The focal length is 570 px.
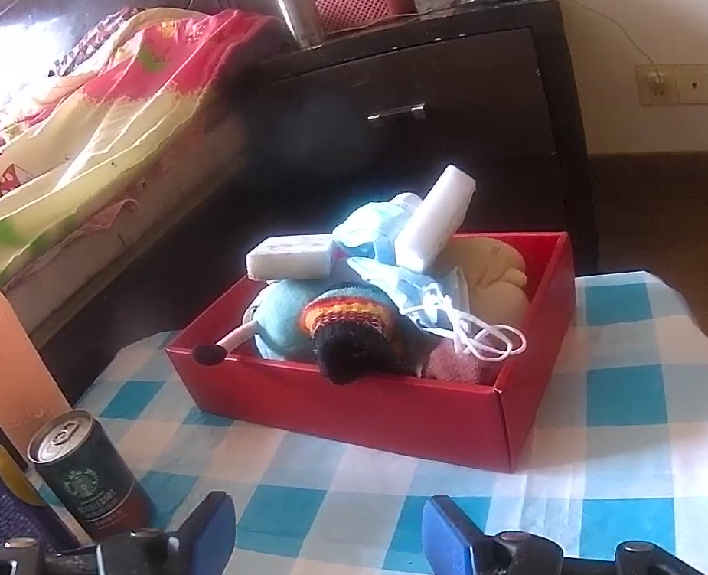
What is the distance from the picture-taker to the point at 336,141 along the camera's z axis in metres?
0.90

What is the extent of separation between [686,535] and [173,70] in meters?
0.95

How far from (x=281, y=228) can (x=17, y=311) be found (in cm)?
54.4

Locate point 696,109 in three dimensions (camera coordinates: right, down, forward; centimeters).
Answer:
(70.9, -39.7, 99.7)

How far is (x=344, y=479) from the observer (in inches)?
14.00

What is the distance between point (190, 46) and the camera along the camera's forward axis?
0.92 meters

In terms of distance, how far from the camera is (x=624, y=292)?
0.43 meters

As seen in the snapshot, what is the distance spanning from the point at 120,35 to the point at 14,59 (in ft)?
1.95

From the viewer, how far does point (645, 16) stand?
37.24 inches

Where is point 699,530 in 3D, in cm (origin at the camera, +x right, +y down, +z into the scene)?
(18.4, 11.9, 24.0)

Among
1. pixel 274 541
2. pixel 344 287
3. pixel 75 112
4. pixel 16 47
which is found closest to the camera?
pixel 274 541

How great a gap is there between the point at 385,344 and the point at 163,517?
205 mm

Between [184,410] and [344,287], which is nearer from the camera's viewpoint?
[344,287]

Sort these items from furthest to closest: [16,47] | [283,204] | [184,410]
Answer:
[16,47], [283,204], [184,410]

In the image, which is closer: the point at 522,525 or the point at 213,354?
the point at 522,525

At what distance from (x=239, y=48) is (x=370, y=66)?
232mm

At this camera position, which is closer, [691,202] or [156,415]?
[156,415]

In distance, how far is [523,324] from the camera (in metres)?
0.33

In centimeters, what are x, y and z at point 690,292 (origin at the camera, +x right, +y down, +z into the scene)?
(55.1, -1.1, 82.4)

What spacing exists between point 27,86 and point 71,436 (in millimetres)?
1425

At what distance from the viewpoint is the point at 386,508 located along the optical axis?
0.33 m

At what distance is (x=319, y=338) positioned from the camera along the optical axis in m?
0.32

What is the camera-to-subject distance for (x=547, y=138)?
2.556ft
